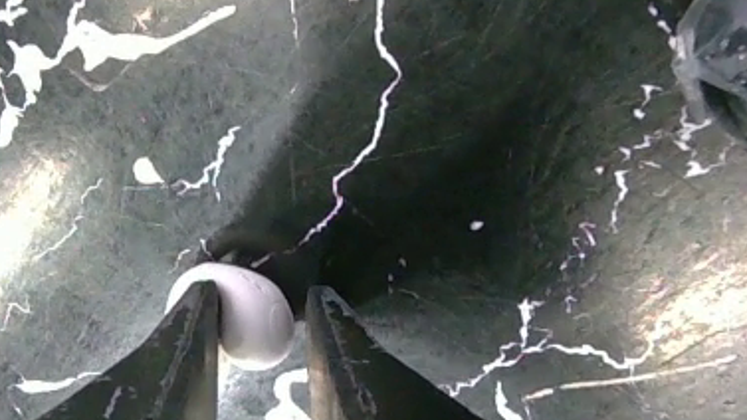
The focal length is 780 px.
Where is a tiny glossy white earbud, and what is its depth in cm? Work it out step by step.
Location: (256, 321)
Edges: (190, 270), (289, 353)
Apparent span = sqrt((289 - 190)^2 + (353 - 270)^2) = 129 px
Physical span ≈ 2.5 cm
Depth = focal length * physical span / apparent span = 780 * 2.5 / 129 = 15.1 cm
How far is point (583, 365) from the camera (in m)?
0.137
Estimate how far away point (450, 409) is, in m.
0.085
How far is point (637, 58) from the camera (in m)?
0.113
